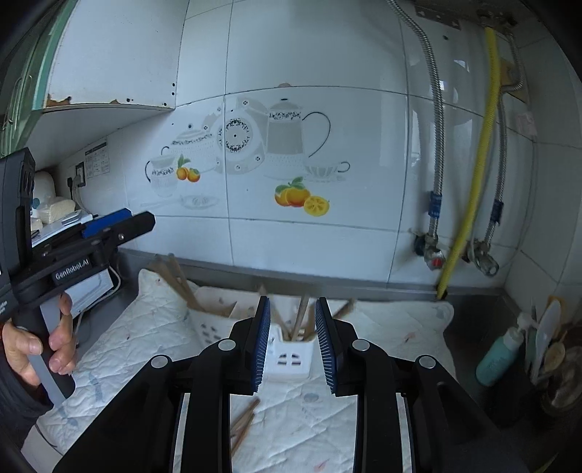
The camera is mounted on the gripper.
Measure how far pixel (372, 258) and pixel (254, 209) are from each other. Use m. 0.245
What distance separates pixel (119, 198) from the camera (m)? 0.493
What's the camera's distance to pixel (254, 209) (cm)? 42.3
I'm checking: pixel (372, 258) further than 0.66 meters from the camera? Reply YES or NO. NO.
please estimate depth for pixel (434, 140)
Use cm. 29.6
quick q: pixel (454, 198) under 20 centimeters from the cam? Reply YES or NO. NO.
